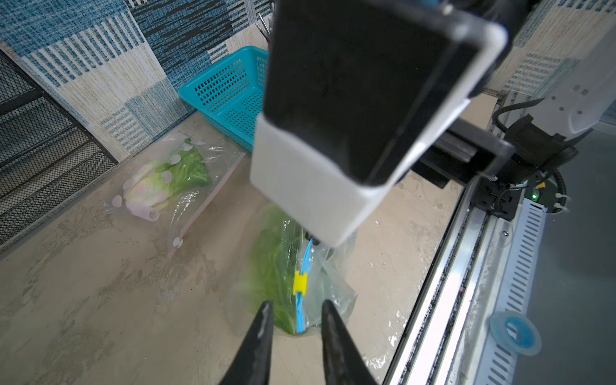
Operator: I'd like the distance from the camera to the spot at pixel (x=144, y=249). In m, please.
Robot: Approximately 0.429 m.
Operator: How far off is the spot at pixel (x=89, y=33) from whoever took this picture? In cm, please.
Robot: Approximately 43.3 cm.
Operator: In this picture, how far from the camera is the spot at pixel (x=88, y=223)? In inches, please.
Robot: Approximately 18.5 in.
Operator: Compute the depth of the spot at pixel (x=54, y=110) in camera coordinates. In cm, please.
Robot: Approximately 43.0 cm.
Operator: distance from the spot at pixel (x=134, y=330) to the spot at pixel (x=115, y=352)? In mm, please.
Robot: Approximately 34 mm.
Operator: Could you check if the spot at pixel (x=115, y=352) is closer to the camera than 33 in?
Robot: Yes.
